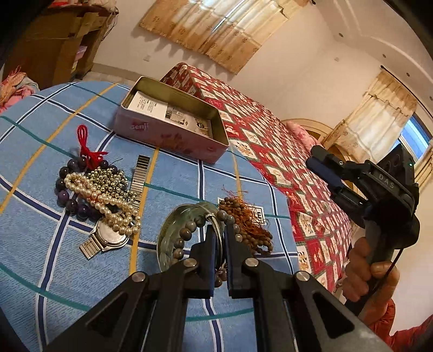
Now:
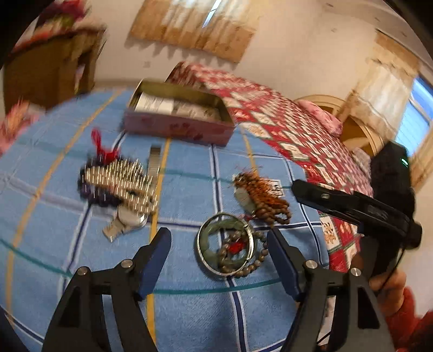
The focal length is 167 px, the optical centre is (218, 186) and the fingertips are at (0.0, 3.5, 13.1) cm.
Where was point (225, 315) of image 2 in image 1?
[205, 343]
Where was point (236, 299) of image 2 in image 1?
[215, 327]
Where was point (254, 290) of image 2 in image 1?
[232, 318]
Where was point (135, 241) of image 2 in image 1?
[113, 262]
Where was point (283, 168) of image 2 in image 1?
[267, 194]
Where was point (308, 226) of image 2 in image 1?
[286, 256]
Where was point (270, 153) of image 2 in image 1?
[256, 177]
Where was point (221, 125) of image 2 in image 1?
[213, 141]
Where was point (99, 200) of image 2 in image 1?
[78, 209]
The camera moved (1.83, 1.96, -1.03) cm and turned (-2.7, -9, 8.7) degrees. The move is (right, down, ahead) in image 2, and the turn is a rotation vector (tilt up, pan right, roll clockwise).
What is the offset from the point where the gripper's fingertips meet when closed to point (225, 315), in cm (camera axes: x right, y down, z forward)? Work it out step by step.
Same point in image 1: (205, 343)
Lens distortion: significant, but it mostly cancels in the depth
Corrected for the turn = (205, 343) rotated by (2.7, 9, -8.7) degrees = (254, 329)
Parallax in x = 254 - 225 = 29 px
Pixels from centre = 254 - 218 = 36 px
Depth = (focal length × move right - pixels from centre × move ahead) / parallax = (167 × 1.83 - 36 × (-1.03)) / 29 = (305.61 - (-37.08)) / 29 = 342.69 / 29 = 11.8 cm
Right of the camera ≈ 0.7 cm
Down from the camera ≈ 11.6 cm
From the fingertips = (right, down, depth) - fingertips = (0.7, 11.6, 11.8) - (0.0, 3.5, 13.1) = (0.7, 8.1, -1.3) cm
Would closing now pinch that exact spot? no
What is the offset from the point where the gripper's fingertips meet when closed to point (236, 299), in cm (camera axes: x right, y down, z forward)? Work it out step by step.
Same point in image 1: (215, 327)
Lens distortion: too large to triangulate
Depth by eye ≈ 13.4 cm
Right of the camera ≈ 1.7 cm
Down from the camera ≈ 10.8 cm
From the fingertips = (right, down, depth) - fingertips = (1.7, 10.8, 13.4) - (0.0, 3.5, 13.1) = (1.7, 7.3, 0.3) cm
Would closing now pinch that exact spot? no
